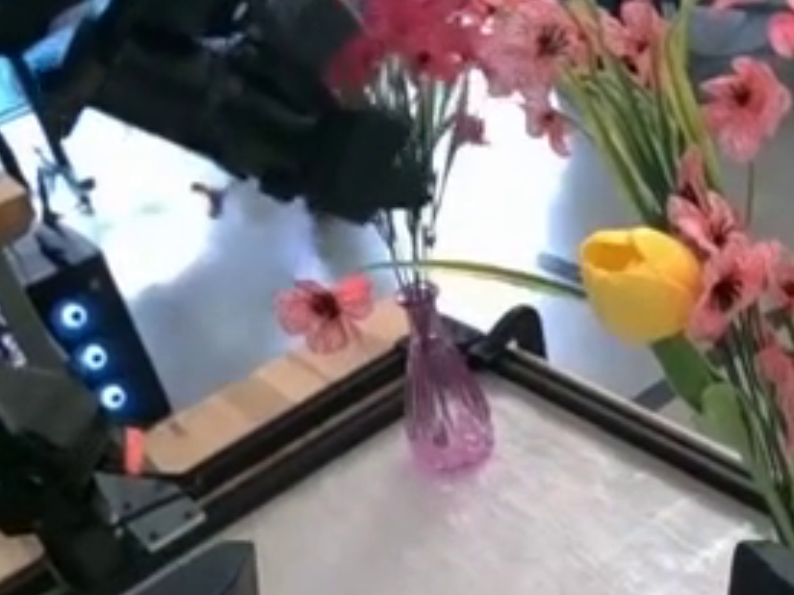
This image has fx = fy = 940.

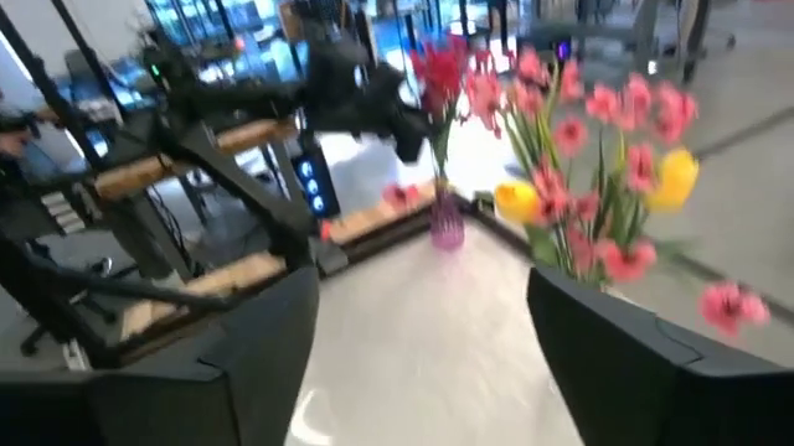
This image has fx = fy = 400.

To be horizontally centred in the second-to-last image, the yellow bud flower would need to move left.
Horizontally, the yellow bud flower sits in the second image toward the right.
